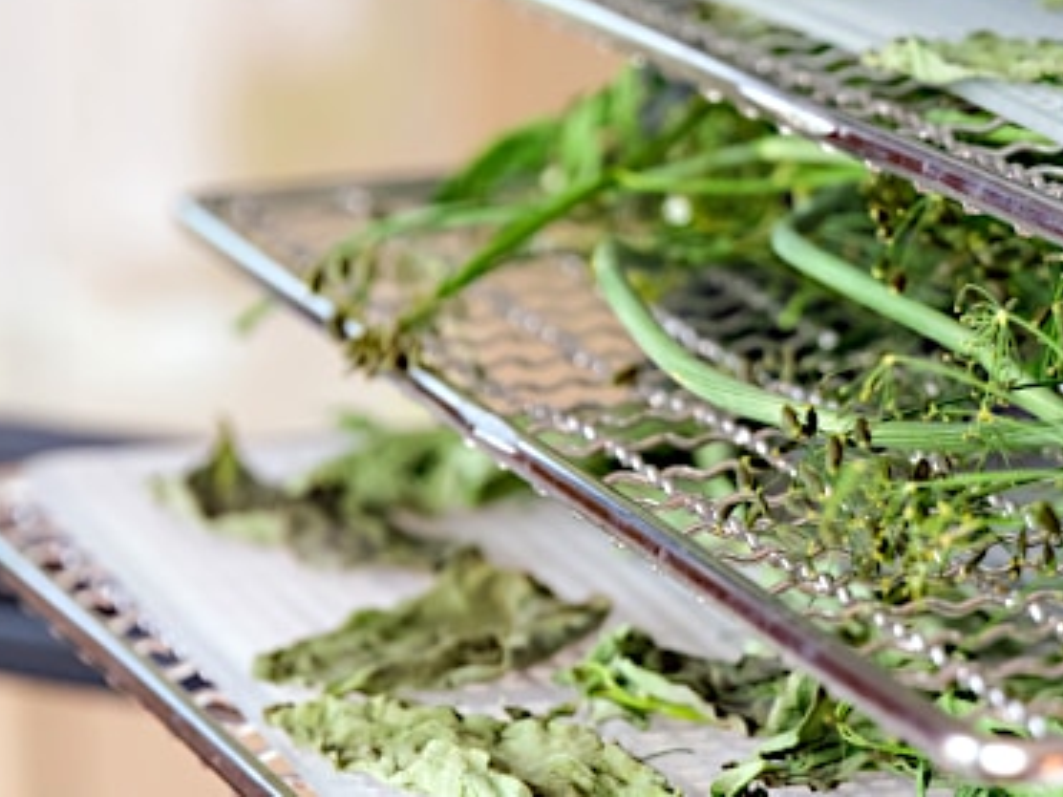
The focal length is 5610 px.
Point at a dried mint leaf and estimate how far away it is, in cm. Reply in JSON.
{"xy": [439, 635], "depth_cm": 75.3}
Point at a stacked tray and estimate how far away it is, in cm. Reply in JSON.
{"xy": [1007, 603], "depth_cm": 63.9}
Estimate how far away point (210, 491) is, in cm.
81.4
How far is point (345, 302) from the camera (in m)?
0.781
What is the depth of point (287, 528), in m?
0.805
